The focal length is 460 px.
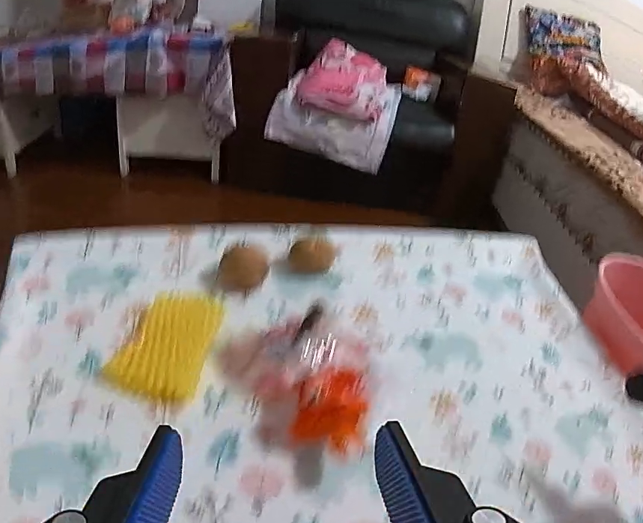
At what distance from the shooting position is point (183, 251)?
1.221 ft

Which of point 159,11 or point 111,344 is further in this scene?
point 159,11

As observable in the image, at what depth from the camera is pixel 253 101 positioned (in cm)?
137.6

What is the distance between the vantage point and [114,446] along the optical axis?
221 mm

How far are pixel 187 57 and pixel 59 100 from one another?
898 mm

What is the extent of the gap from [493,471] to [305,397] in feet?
0.418

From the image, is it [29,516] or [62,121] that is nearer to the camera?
[29,516]

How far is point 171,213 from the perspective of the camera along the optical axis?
1384 millimetres

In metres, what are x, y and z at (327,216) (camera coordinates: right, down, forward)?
(0.020, -0.142, 1.468)

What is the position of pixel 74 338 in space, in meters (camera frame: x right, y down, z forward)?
(-0.169, 0.049, 0.282)

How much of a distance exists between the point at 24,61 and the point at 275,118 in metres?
0.930

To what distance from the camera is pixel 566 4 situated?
63.10 inches

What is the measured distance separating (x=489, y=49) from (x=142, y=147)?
1.465 meters

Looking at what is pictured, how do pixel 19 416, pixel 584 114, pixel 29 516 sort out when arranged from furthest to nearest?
pixel 584 114
pixel 19 416
pixel 29 516

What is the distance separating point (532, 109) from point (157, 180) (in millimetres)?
1298

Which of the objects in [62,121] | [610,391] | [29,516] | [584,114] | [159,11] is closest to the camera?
[29,516]

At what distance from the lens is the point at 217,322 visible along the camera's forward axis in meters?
0.296

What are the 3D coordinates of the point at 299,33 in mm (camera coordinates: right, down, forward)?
(-64, -815, 1501)

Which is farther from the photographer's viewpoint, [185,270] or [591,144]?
[591,144]

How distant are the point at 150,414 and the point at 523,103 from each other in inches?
59.44

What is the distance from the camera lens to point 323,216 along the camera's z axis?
146.6 centimetres

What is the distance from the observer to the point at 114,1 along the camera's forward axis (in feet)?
4.468

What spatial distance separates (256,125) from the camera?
55.82 inches
